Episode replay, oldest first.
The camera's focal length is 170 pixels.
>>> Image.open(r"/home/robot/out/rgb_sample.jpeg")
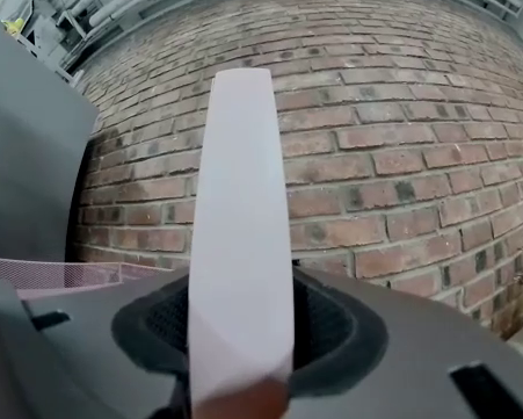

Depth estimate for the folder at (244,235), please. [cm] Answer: 7.9 cm
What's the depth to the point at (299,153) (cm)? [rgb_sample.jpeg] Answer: 32.1 cm
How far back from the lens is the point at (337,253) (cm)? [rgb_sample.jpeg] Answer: 28.5 cm
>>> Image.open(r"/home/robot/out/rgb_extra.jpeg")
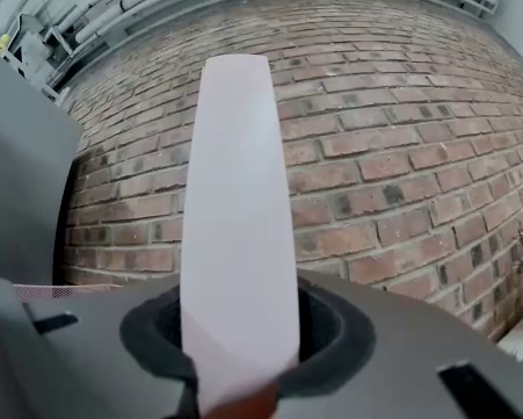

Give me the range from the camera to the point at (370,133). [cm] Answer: 31.3 cm
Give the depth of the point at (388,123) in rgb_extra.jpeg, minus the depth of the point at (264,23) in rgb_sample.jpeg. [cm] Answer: -10.2 cm
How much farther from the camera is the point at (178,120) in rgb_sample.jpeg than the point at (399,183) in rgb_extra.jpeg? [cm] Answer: 10.1 cm
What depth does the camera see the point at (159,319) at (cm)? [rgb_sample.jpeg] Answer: 6.1 cm
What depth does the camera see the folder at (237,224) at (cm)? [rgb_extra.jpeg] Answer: 7.9 cm
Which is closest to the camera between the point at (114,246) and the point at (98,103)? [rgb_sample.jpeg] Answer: the point at (114,246)
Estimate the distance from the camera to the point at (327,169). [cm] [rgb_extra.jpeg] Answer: 31.1 cm
